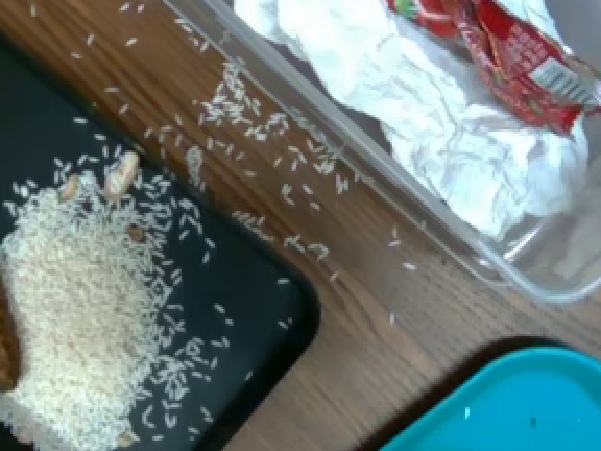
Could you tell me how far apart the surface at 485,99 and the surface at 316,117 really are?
Best guess: 88 mm.
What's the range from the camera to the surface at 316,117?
365 mm from the camera.
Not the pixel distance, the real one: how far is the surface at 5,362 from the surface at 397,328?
Around 212 mm.
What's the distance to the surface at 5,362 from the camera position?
353 mm from the camera.
